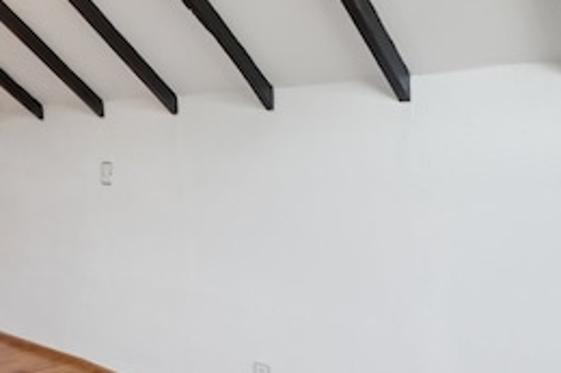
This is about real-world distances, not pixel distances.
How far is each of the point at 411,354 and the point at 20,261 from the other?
331 centimetres

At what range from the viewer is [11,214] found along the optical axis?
17.1ft

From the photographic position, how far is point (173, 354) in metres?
4.14

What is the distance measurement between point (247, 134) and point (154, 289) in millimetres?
1243

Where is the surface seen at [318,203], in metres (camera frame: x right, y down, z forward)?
(0.17, 0.09, 3.49)

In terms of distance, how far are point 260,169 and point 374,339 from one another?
1064mm

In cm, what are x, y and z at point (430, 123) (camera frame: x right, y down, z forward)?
(65, -29, 315)

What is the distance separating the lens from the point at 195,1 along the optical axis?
121 inches

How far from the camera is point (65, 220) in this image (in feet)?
15.7

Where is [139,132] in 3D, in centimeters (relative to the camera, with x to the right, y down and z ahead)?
(-95, -36, 429)

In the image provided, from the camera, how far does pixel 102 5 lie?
11.5ft

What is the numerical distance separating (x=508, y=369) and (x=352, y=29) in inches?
62.1

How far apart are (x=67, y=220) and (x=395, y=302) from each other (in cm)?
260

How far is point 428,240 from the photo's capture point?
3.17 m

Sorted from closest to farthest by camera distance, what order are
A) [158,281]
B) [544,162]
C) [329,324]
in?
[544,162] → [329,324] → [158,281]

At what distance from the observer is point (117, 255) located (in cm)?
443

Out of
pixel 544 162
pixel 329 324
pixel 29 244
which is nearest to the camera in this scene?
pixel 544 162

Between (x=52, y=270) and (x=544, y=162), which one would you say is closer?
(x=544, y=162)

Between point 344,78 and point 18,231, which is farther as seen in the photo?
point 18,231

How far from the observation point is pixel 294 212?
11.7ft

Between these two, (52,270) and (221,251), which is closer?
(221,251)

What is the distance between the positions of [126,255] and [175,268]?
1.54ft

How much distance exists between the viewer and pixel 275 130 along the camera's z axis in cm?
364
